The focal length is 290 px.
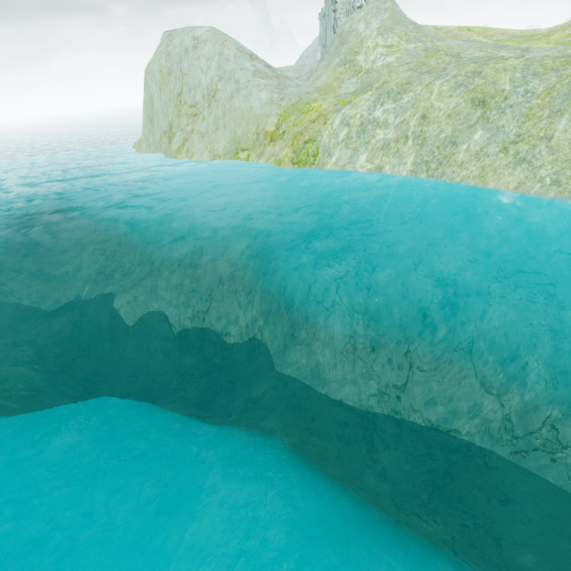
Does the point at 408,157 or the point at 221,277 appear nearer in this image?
the point at 408,157

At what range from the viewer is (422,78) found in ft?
46.6

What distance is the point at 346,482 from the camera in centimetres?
756

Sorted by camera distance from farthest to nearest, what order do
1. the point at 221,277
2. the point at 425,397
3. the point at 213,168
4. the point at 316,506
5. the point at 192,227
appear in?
the point at 213,168
the point at 192,227
the point at 221,277
the point at 425,397
the point at 316,506

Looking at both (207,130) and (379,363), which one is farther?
(207,130)

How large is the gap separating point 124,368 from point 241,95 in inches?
767

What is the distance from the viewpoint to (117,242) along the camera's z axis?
73.0 ft

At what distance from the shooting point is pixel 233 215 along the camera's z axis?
17.7 m

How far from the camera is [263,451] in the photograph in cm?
627

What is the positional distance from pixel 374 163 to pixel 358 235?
4.09m

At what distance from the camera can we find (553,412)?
26.5 feet

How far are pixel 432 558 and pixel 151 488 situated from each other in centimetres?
508

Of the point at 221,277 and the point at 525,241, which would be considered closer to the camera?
the point at 525,241

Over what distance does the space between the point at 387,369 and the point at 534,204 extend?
25.1 ft

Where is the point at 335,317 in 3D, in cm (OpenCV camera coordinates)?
(197, 126, 1136)

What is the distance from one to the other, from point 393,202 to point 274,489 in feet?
39.6

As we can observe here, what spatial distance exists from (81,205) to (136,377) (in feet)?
63.3

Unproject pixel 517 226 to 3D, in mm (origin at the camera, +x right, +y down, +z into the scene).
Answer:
(7989, -2047, 9852)

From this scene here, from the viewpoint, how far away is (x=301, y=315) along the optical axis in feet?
40.4

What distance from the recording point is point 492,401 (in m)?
9.09

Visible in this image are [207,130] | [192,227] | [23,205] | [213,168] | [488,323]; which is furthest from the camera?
[23,205]

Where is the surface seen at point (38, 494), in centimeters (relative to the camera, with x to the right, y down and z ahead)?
(-391, 331, 452)

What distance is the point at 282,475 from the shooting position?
5.40 m
